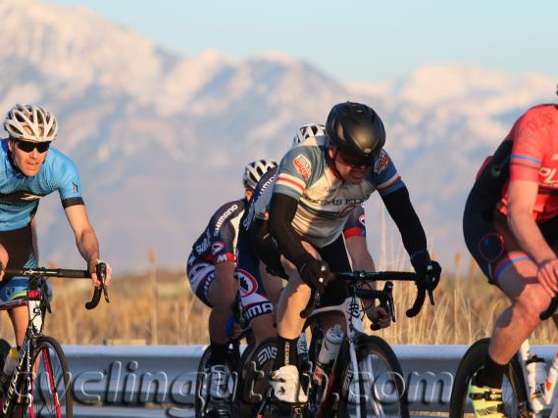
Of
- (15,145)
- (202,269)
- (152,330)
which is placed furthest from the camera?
(152,330)

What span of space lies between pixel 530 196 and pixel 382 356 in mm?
1517

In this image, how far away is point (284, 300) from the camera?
14.8 m

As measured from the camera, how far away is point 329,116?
1411cm

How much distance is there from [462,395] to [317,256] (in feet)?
8.11

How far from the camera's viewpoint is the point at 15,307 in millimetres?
17306

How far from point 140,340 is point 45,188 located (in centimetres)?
904

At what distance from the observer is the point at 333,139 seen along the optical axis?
14064 millimetres

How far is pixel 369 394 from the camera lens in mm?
13353

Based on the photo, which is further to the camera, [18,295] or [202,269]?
[202,269]

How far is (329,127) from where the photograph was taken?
554 inches

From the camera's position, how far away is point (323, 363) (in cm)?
1467

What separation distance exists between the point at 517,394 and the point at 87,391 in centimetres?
1027

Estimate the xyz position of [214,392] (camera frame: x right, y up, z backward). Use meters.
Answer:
(-0.46, -1.30, -19.15)

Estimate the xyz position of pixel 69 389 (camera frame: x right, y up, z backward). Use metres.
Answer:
(-1.20, -1.03, -15.50)

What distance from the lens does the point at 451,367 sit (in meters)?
16.8

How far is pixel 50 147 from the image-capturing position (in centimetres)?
1792

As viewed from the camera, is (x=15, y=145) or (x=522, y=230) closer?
(x=522, y=230)

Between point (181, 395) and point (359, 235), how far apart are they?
4.83 m

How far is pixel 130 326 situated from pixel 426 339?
23212mm

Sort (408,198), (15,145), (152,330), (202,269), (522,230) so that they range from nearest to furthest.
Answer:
(522,230)
(408,198)
(15,145)
(202,269)
(152,330)

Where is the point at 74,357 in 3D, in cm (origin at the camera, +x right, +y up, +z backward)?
(-170, -124, -2246)

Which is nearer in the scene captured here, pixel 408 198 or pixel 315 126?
pixel 408 198
